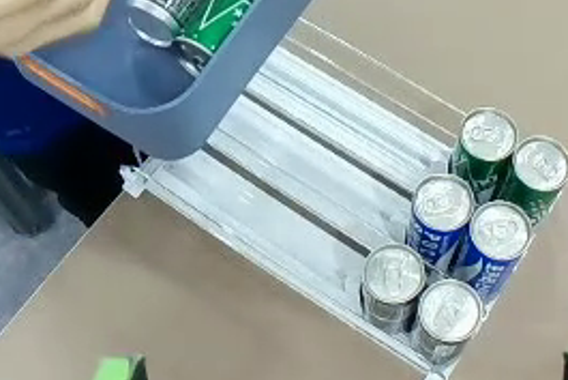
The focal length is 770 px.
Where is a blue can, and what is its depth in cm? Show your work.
Pixel: (444, 200)
Opposite edges: (412, 215), (466, 230)
Span in the image = √((466 - 412)² + (230 - 215)²) = 56 px
Physical span ≈ 4.6 cm
Depth = focal length · physical span / span in the image = 770 · 4.6 / 56 = 63.2 cm
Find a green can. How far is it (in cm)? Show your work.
Pixel: (539, 172)
Opposite edges: (513, 163), (561, 192)
Span in the image = √((561 - 513)² + (192 - 163)²) = 56 px
Physical span ≈ 4.8 cm
Depth = focal length · physical span / span in the image = 770 · 4.8 / 56 = 66.0 cm
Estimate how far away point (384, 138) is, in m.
0.81
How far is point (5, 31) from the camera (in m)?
0.45
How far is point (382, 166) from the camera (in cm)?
79.4
